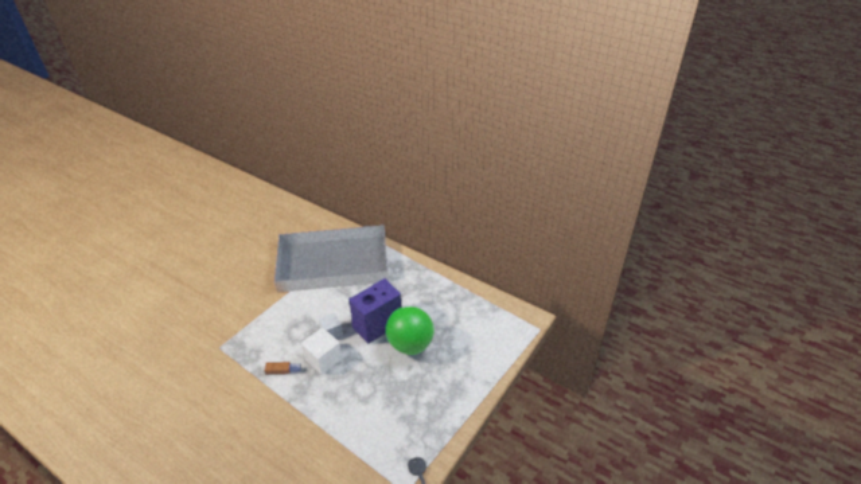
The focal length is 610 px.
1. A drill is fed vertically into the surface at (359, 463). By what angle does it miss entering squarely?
About 4°.
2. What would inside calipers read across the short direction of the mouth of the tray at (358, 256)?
About 109 mm.
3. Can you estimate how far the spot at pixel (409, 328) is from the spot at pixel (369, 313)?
About 63 mm.
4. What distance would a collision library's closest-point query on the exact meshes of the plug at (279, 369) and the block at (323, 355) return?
About 11 mm.
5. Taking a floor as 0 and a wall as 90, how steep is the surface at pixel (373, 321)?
About 90°.
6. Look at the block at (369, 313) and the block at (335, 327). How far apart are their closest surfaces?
About 17 mm.
